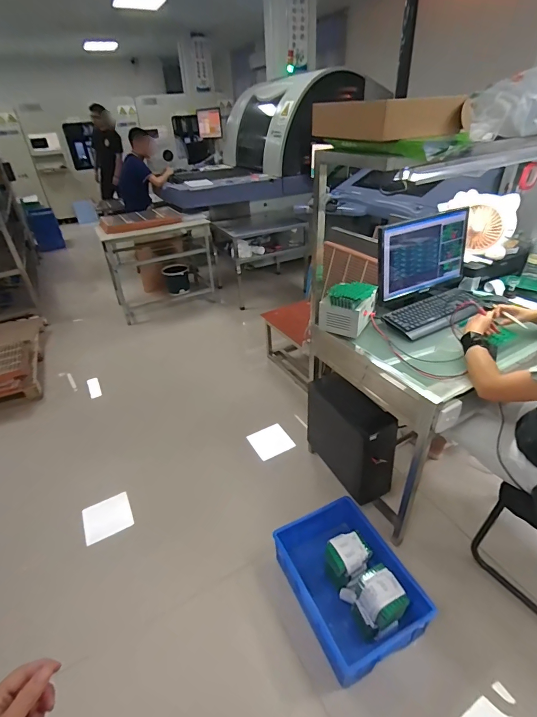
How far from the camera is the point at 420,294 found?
1.50m

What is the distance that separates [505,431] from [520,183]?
1195 mm

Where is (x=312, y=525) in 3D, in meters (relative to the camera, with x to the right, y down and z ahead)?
(0.172, 0.647, 1.420)

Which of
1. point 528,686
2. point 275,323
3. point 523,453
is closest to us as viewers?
point 523,453

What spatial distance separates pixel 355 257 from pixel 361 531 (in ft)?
4.89

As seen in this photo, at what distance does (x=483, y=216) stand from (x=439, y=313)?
20.41 inches

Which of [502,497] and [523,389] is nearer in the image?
[523,389]

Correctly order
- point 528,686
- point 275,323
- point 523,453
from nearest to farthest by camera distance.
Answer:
point 523,453
point 528,686
point 275,323

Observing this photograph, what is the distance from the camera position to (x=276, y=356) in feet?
8.37

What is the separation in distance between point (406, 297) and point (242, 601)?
1.39 metres

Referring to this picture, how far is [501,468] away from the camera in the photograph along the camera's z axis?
1179mm

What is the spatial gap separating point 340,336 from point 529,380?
0.57 m

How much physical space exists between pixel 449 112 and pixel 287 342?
1694 mm

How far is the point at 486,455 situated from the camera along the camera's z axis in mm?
1219

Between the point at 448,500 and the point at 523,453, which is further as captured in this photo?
the point at 448,500

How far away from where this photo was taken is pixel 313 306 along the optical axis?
1.39 meters

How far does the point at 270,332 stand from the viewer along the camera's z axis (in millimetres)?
2440

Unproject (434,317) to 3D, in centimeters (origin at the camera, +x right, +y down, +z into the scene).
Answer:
(60.6, -14.8, 133.5)

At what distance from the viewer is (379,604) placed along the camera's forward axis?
1089 mm

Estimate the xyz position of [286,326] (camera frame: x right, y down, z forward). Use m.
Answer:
(0.122, -0.215, 2.442)

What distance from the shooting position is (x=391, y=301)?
1394mm

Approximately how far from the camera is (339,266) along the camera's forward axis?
2276mm

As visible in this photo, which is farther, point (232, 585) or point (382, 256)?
point (232, 585)
